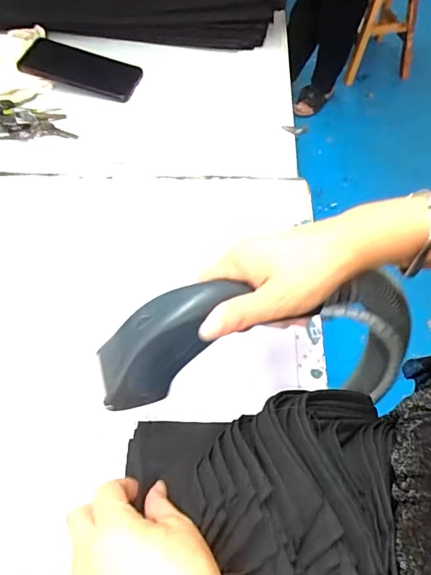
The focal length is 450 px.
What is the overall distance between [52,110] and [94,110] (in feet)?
0.186

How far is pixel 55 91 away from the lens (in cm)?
64.8

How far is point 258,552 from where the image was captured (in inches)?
11.15

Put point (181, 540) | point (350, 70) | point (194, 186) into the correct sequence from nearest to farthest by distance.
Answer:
point (181, 540), point (194, 186), point (350, 70)

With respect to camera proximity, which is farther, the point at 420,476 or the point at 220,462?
the point at 220,462

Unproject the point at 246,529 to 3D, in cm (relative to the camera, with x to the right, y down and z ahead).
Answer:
(2.0, 15.7, 29.4)

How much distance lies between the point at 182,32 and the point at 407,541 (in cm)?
70.5

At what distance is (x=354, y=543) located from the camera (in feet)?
0.882

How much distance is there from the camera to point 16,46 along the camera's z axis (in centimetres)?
65.1

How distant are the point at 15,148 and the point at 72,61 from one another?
0.171 metres

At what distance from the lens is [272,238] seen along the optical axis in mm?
345

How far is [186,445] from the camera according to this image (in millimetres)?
379

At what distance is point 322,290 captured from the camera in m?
0.316

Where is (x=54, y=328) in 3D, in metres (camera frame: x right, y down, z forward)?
(-0.230, 0.058, 0.647)

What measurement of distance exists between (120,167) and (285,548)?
1.490 feet

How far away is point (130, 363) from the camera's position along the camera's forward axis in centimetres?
32.4

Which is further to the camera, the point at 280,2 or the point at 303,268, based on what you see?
the point at 280,2

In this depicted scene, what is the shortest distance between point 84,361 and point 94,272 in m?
0.126

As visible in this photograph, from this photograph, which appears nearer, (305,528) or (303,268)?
(305,528)

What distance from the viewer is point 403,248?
0.316 meters

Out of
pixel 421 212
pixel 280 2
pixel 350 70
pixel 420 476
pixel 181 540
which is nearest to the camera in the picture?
pixel 420 476

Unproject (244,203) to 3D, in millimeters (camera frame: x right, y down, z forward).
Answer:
(37, -106, 577)

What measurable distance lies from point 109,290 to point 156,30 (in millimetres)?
409
